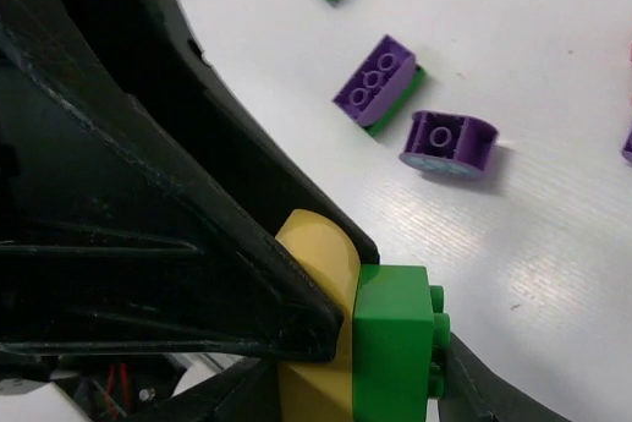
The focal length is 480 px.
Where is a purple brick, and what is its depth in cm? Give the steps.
Location: (382, 77)
Edges: (351, 116), (405, 49)
Size in pixels = sqrt((405 - 351)^2 + (116 - 49)^2) = 86 px
True size ≈ 6.2 cm
Distance = focal length * true size / size in pixels = 480 * 6.2 / 86 = 34.6 cm
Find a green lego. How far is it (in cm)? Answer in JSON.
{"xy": [401, 322], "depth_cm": 11.2}
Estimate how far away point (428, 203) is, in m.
0.355
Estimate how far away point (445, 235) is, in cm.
34.6
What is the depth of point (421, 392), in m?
0.119
